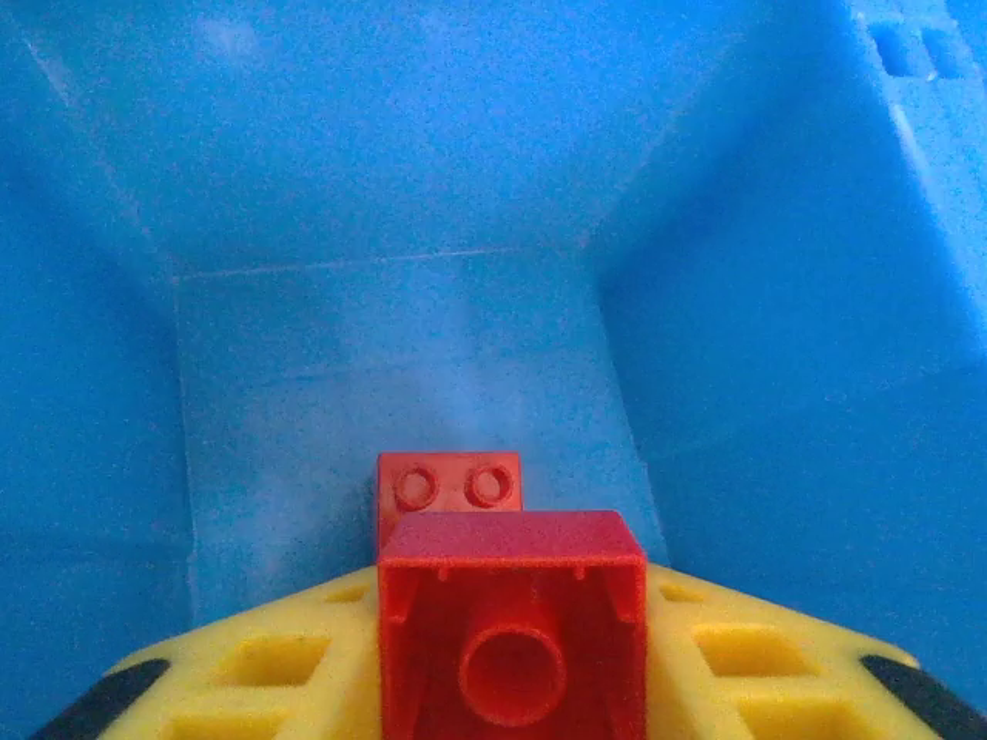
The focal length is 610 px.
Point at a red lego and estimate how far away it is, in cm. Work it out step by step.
Location: (515, 655)
Edge pixels: (380, 625), (645, 625)
Span in the image = 645 - 380 = 265 px
True span ≈ 3.1 cm
Depth = focal length * true span / span in the image = 610 * 3.1 / 265 = 7.1 cm
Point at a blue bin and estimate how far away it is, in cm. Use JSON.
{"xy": [656, 247], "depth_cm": 16.1}
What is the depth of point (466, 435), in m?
0.173
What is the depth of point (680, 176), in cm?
14.6
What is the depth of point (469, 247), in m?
0.181
